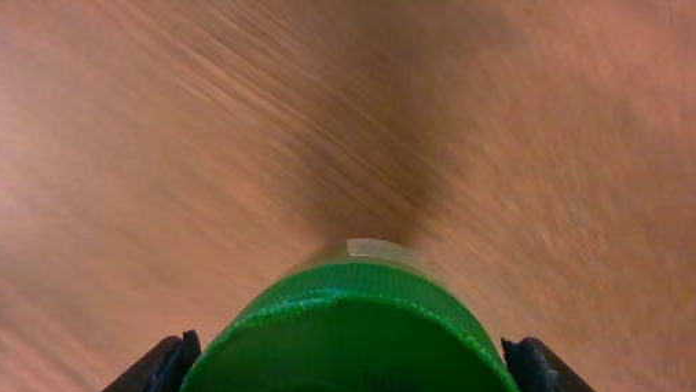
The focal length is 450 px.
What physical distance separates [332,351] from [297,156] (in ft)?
0.480

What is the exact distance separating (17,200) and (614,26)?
0.295m

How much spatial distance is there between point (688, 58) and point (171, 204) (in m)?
0.248

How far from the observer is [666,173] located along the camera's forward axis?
203 millimetres

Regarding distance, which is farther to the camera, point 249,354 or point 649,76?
point 649,76

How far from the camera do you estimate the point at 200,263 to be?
0.694 feet

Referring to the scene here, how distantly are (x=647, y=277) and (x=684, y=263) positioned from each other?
0.018 meters

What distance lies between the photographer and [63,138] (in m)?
0.214

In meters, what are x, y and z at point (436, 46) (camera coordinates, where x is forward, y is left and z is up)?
(0.207, -0.041, 0.069)

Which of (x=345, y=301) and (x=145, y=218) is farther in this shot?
(x=145, y=218)

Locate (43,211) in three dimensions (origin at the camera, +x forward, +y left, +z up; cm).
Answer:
(21.5, 14.9, -0.7)

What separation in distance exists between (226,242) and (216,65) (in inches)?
3.32

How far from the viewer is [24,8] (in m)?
0.215

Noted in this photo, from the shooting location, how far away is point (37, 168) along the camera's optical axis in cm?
21.5

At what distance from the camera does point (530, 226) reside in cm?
20.5

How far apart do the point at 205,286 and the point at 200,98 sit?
9.0 centimetres

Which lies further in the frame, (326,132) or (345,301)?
(326,132)

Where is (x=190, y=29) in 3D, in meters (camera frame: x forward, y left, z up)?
(0.212, 0.075, 0.079)

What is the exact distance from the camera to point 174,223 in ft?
0.695

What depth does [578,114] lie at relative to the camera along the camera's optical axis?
8.06 inches

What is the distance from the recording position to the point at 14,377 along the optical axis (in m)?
0.215
